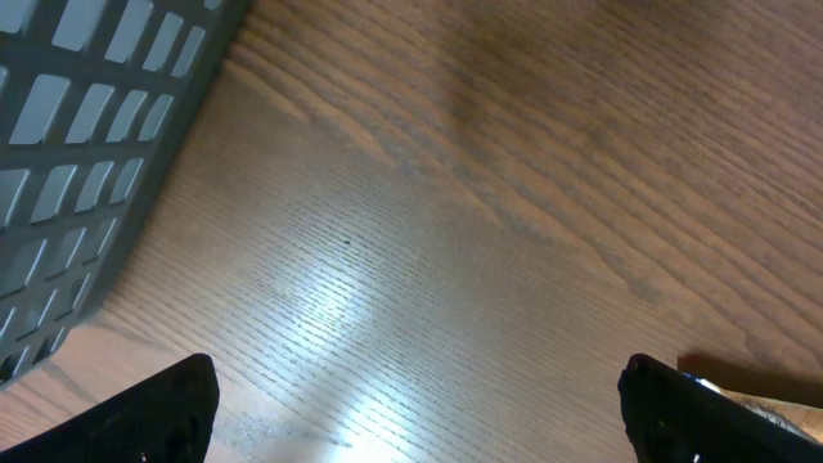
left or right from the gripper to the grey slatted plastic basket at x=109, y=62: Left
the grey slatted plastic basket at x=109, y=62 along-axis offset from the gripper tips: 0.094 meters
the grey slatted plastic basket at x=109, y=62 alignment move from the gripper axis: Left by 0.112 meters, up by 0.062 meters
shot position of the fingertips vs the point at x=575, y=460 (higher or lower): Higher
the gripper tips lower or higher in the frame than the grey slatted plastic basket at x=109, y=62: Lower
